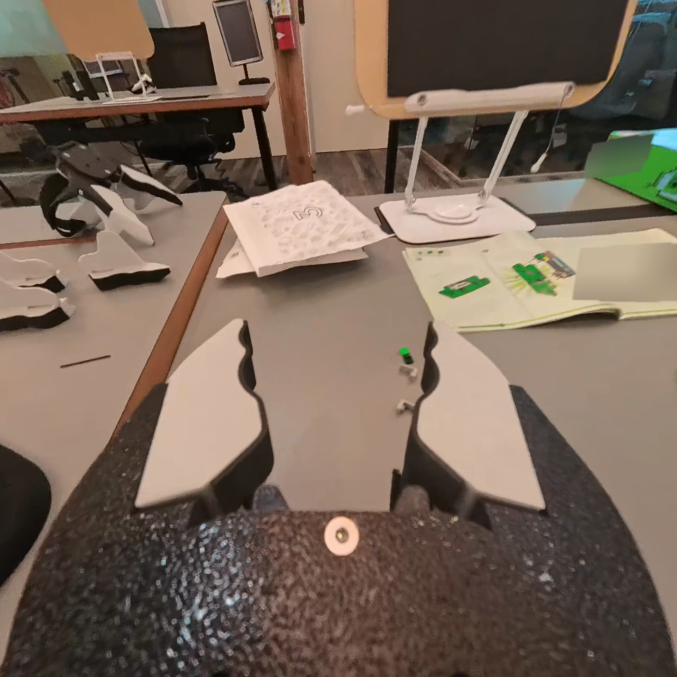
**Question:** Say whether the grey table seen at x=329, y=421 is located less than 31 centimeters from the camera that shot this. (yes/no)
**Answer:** Yes

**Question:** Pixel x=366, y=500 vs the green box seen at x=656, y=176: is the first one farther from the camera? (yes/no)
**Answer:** No

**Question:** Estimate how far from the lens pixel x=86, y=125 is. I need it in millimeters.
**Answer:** 1448 millimeters

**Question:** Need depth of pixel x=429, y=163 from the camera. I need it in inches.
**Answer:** 115.5 inches

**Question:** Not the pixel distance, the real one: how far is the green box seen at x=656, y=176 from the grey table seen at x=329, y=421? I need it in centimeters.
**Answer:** 70.3 centimeters

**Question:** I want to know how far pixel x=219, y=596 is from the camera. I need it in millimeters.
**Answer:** 43 millimeters

